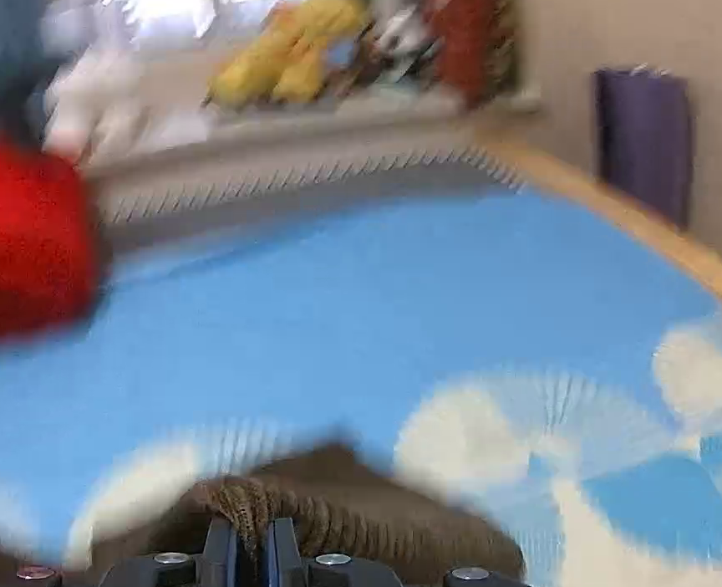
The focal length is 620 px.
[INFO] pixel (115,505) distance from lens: 50.5 cm.
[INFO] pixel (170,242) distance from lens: 103.9 cm.
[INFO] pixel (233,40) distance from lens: 203.2 cm.
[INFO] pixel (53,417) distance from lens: 63.0 cm.
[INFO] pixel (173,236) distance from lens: 105.9 cm.
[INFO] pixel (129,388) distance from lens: 66.7 cm.
